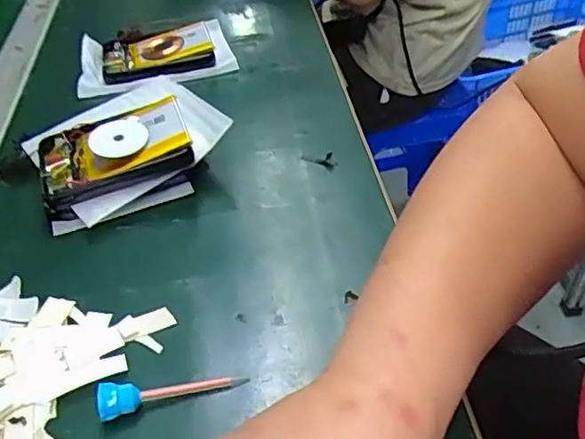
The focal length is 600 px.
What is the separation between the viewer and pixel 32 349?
0.333m

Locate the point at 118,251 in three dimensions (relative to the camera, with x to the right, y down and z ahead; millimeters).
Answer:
(-116, 21, 399)

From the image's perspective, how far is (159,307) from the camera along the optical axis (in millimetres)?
362

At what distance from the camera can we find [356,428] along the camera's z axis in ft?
0.713

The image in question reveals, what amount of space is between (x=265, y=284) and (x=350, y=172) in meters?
0.121

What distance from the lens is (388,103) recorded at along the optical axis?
100.3 centimetres

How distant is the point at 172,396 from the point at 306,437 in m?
0.119

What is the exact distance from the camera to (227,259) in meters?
0.390

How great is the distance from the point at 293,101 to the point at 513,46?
1360 mm

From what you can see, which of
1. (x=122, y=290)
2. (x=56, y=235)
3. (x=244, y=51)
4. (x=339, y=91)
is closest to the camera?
(x=122, y=290)

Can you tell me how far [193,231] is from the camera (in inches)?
16.22

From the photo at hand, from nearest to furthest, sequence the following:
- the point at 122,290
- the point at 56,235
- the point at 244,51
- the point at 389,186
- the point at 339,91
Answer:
the point at 122,290, the point at 56,235, the point at 339,91, the point at 244,51, the point at 389,186

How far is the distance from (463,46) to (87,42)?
62.1cm

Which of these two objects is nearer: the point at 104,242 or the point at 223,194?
the point at 104,242

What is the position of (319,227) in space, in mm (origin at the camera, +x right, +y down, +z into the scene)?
(18, 5, 405)

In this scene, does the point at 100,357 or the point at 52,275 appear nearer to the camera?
the point at 100,357

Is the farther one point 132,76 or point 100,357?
point 132,76

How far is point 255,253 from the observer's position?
0.394 m

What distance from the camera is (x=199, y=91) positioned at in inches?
22.74

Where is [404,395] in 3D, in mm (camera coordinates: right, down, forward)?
(43, 68, 230)

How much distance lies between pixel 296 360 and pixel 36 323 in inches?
6.00

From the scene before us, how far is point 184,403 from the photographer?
31.2 centimetres

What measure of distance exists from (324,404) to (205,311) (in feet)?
0.469
